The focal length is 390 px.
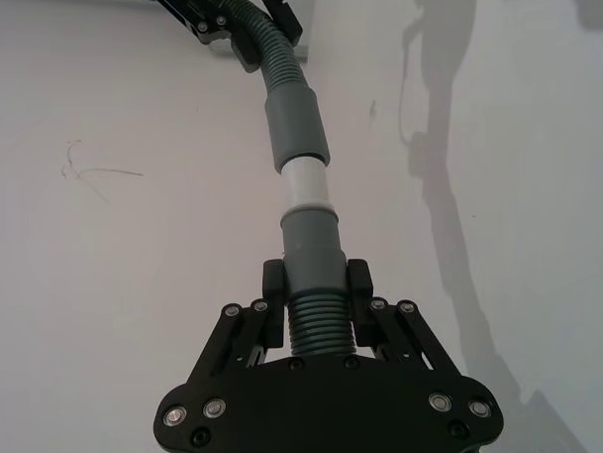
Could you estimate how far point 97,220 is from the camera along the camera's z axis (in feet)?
1.95

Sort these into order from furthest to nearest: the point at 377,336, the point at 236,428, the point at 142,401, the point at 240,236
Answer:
the point at 240,236
the point at 142,401
the point at 377,336
the point at 236,428

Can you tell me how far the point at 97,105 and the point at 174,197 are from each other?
0.706ft

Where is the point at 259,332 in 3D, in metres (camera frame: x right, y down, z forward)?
(-0.014, 0.036, 0.131)

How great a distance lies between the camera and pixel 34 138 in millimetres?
630

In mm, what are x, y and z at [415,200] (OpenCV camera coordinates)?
(67, -15, 229)

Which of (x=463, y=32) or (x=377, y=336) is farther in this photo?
(x=463, y=32)

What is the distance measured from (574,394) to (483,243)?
6.5cm

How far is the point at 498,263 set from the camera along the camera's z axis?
0.489 ft

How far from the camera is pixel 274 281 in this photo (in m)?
0.15

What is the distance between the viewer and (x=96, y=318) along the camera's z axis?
1.706 feet

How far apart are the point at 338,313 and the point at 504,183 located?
8.4 cm

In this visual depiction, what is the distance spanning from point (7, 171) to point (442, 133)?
0.68 m

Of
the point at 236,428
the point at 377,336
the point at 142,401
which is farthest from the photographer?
the point at 142,401

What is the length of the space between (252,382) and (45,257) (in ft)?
1.94

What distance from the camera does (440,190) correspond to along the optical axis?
203mm

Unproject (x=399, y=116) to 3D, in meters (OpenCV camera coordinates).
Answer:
(0.070, -0.078, 0.277)

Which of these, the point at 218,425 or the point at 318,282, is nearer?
the point at 218,425

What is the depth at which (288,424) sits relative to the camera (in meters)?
0.09

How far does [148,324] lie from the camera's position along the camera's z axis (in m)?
0.52

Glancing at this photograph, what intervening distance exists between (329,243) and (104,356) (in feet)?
1.48

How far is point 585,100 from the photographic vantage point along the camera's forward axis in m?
0.12

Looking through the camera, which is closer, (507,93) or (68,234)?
(507,93)
